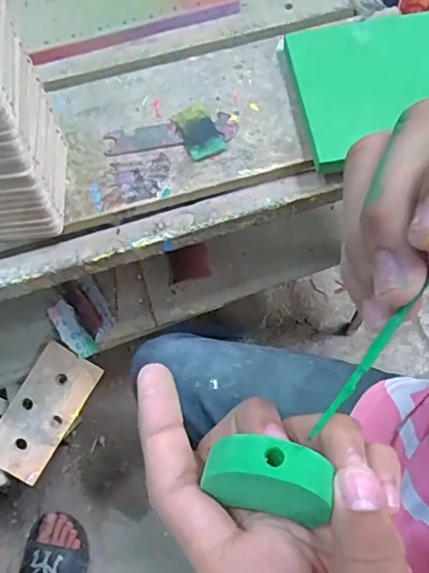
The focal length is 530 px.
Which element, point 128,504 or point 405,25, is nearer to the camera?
point 405,25

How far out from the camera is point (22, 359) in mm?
812

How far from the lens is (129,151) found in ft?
1.84

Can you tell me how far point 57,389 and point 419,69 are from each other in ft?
2.06

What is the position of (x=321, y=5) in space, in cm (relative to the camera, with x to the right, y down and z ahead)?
(12.4, -32.5, 61.7)

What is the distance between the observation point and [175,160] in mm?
551

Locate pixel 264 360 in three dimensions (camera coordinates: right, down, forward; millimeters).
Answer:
(54, 79, 557)

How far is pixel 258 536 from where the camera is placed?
15.7 centimetres

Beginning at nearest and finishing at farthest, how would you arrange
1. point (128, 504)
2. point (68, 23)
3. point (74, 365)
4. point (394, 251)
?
point (394, 251), point (68, 23), point (74, 365), point (128, 504)

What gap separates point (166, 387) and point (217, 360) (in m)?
0.38

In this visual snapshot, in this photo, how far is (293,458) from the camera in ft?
0.51

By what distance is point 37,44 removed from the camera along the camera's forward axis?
61.3 centimetres

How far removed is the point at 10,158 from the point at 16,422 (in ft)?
1.55

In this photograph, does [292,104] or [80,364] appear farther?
[80,364]

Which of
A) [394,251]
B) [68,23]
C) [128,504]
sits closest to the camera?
[394,251]

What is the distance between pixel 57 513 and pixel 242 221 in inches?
28.81

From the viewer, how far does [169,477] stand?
0.17 metres

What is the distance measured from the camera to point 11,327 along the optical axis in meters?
0.83

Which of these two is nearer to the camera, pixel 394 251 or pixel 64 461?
pixel 394 251

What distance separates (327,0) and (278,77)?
12.7cm

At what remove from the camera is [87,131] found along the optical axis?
0.58m

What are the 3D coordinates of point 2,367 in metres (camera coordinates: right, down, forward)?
(-0.319, 0.122, 0.808)

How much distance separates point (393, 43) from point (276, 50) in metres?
0.13
